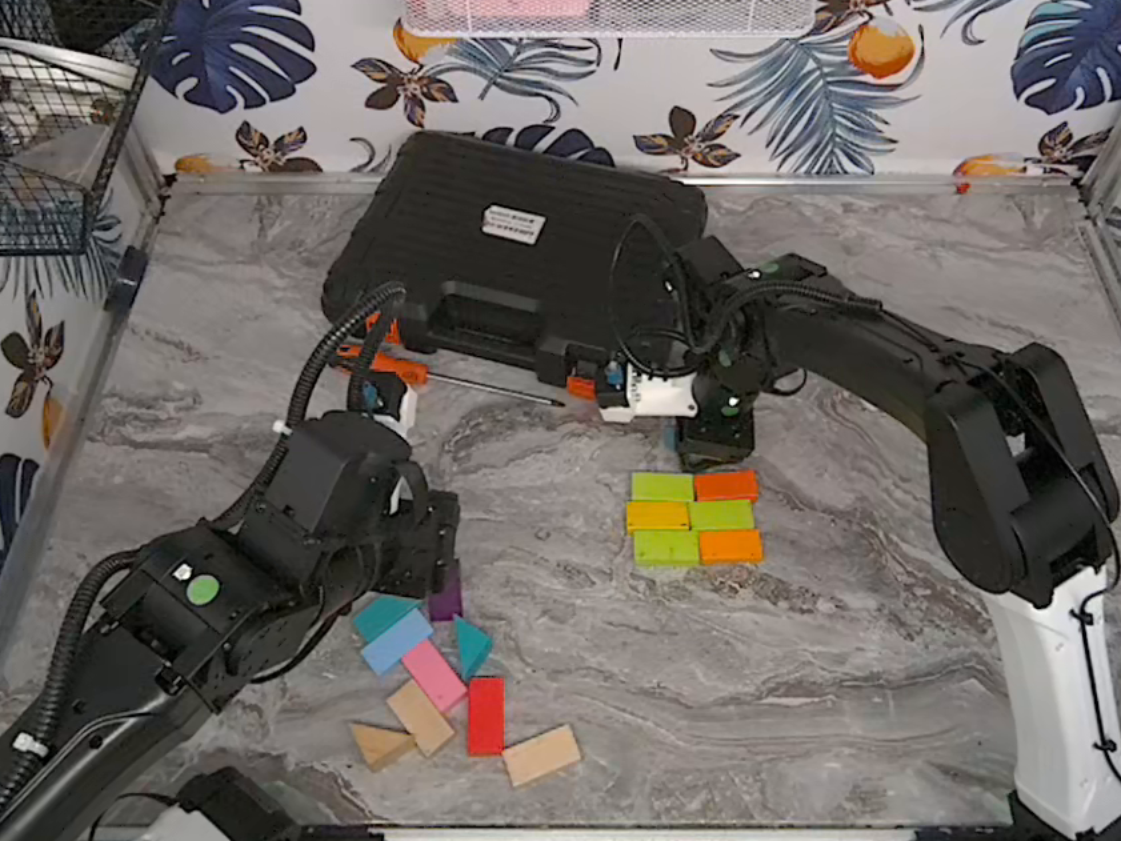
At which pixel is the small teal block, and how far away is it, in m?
(473, 649), 0.861 m
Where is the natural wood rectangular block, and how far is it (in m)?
(528, 759), 0.815 m
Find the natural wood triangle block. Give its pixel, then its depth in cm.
(377, 744), 81.1 cm
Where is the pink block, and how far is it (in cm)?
(435, 673), 85.7 cm
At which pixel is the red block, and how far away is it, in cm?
(487, 693), 84.8 cm
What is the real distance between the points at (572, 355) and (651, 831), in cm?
42.7
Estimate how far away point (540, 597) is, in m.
0.913
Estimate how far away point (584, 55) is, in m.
1.136
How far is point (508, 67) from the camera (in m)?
1.156
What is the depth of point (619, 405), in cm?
90.0
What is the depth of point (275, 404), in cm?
104.5
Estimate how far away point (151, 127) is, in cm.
122.9
